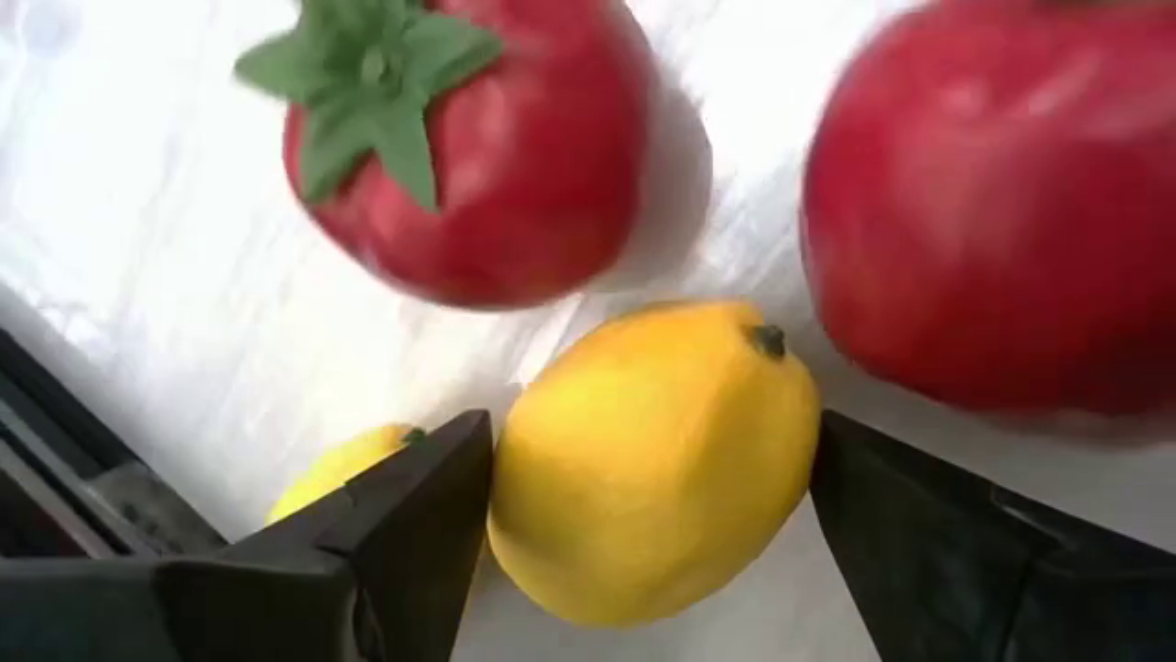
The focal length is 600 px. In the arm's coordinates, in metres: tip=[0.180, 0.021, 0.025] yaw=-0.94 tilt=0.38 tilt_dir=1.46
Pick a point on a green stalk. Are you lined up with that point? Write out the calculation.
Green stalk: at (381, 78)
Where the gripper would land: (648, 440)
Gap right in the picture ≈ -0.035 m
Gap up in the picture ≈ 0.059 m
Picture right, in the arm's axes = (cos(yaw), sin(yaw)) = (cos(-0.94), sin(-0.94)) = (0.590, -0.808)
Picture up, in the arm's axes = (-sin(yaw), cos(yaw)) = (0.808, 0.590)
Move = gap right · picture right + gap up · picture up = -0.035 · (0.590, -0.808) + 0.059 · (0.808, 0.590) = (0.027, 0.063) m
New position = tip + move = (0.180, 0.021) + (0.027, 0.063) = (0.207, 0.084) m
Length of the move = √(0.027² + 0.063²) = 0.069 m
Lined up (within 0.02 m)? 0.069 ≥ 0.02, so no
